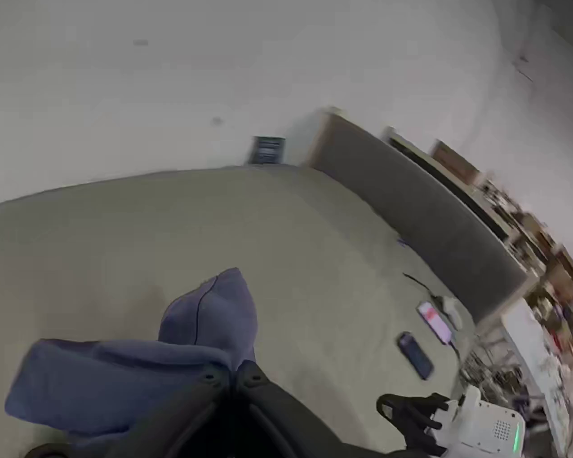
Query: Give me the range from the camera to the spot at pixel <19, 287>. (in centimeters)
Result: 31.6
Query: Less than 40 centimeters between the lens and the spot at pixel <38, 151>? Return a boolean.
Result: false
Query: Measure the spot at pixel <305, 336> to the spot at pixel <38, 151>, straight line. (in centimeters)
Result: 94.3
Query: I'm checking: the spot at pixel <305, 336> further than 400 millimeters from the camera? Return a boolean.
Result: true
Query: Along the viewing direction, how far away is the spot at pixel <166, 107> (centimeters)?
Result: 75.5
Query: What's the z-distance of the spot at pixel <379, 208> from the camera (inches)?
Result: 43.2
